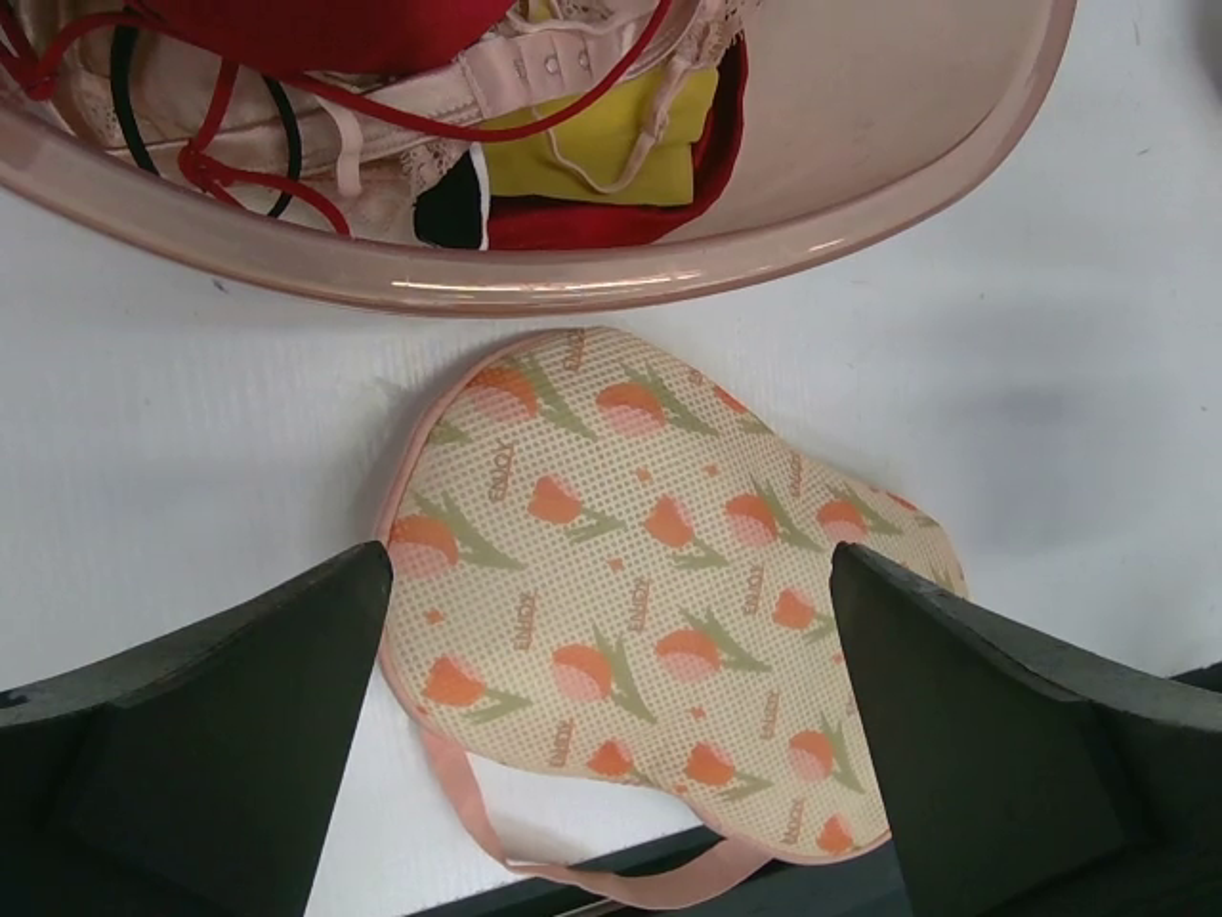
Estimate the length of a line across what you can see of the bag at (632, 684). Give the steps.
Physical size ≈ 23.6 cm
Opposite edges: (570, 881), (725, 395)
Apparent size = sqrt((725 - 570)^2 + (881 - 395)^2) = 510 px
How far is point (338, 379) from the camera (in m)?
0.298
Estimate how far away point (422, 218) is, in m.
0.232
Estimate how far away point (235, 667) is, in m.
0.090
